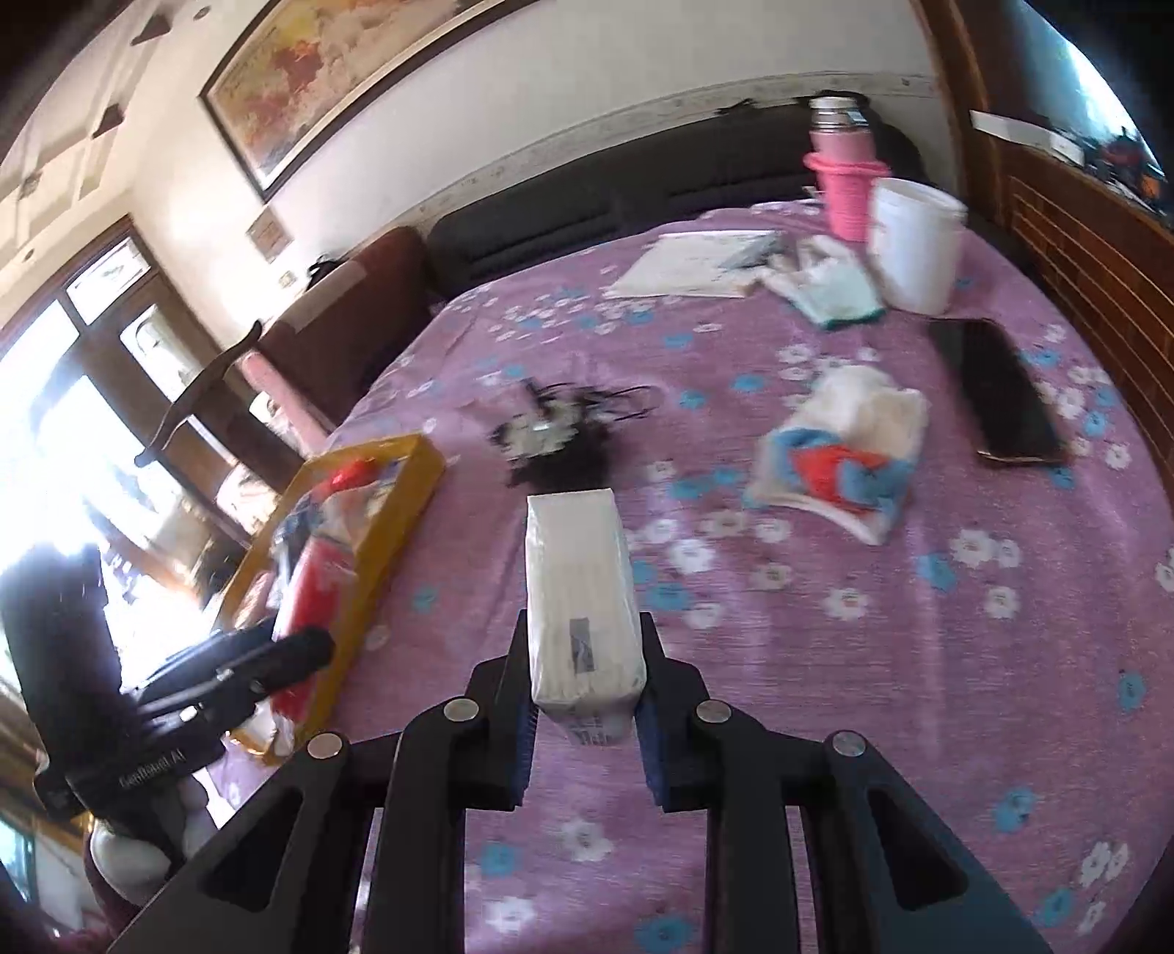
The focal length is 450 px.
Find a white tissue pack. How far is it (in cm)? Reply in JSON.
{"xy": [580, 595], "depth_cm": 10.2}
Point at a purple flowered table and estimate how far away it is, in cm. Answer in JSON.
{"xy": [918, 661], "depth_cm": 15.7}
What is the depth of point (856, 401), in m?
0.231
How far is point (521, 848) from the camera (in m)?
0.176
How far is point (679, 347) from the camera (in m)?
0.386
